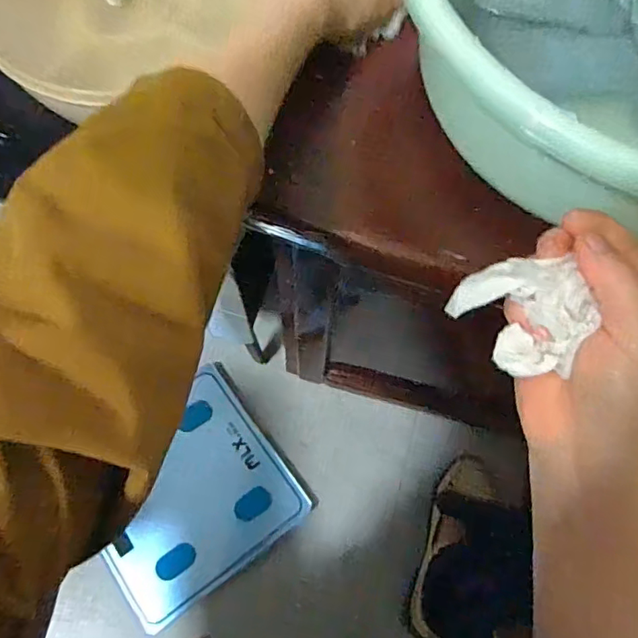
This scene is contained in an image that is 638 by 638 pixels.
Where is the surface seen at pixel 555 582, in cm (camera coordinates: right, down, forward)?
(11.9, 13.2, 27.0)

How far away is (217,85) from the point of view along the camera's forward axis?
0.28m

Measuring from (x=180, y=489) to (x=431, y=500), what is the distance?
0.37m

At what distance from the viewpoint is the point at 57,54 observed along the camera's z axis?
508 millimetres

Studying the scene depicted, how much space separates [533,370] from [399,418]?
58.1 centimetres

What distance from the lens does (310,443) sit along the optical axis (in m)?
0.83

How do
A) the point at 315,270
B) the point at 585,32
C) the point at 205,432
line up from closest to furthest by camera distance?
1. the point at 585,32
2. the point at 315,270
3. the point at 205,432

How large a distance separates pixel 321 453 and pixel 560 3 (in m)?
0.64

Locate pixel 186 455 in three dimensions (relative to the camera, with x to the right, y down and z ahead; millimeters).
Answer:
(-197, 203, 803)

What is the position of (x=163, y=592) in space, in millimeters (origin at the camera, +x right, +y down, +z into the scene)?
(-217, 382, 750)

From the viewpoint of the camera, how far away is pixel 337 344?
34.82 inches

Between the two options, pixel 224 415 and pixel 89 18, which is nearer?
pixel 89 18

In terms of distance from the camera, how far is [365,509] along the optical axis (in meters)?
0.79

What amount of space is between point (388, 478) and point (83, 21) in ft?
2.25

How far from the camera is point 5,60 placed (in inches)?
19.33

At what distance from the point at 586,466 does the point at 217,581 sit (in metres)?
0.65

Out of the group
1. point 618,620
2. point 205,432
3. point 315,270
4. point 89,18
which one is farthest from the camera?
point 205,432

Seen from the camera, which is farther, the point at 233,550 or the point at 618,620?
the point at 233,550

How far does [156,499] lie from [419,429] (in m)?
0.41

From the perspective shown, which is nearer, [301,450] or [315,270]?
[315,270]

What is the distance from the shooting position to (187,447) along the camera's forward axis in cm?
80.5

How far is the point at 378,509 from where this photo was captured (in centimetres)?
79.1

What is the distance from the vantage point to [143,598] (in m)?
0.74
